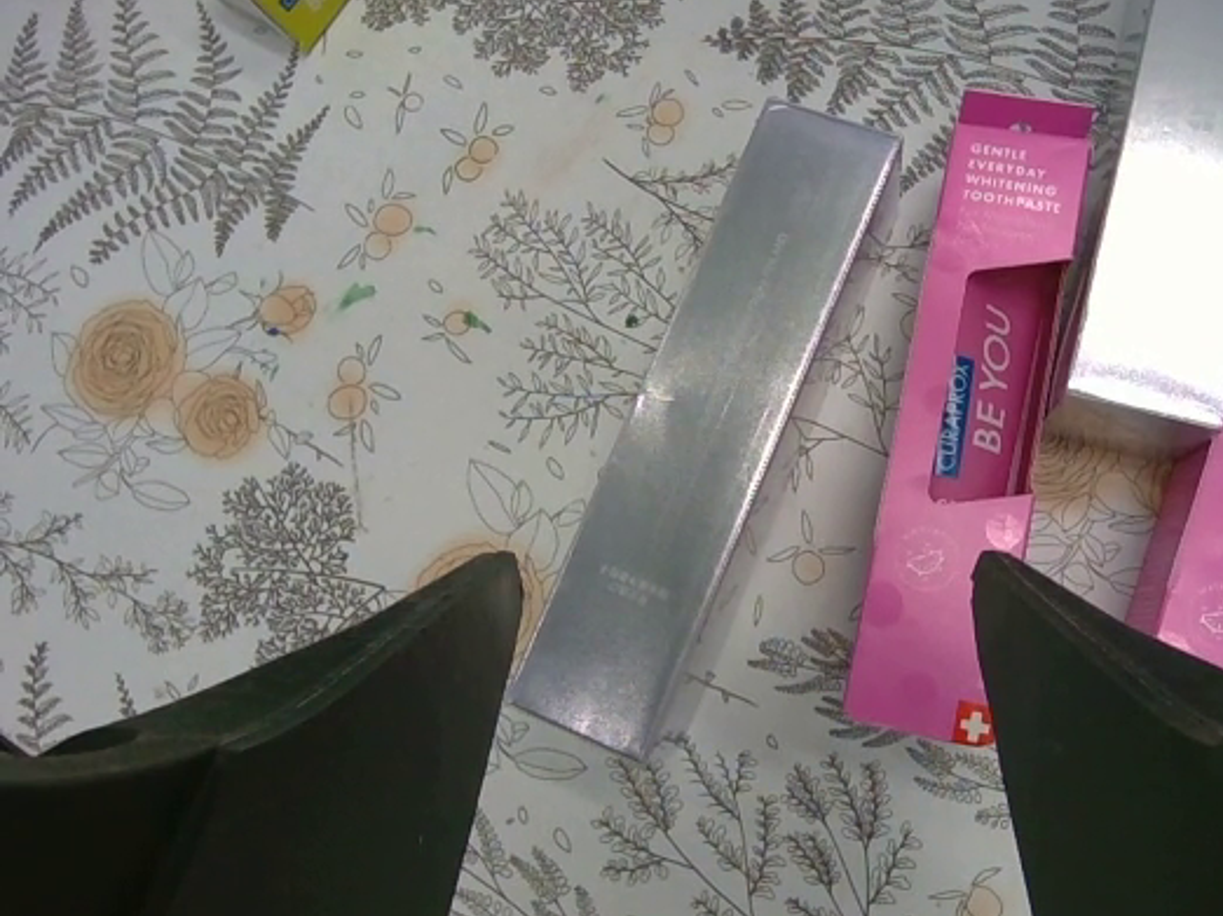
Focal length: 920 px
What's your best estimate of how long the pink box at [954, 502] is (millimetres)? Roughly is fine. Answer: 171
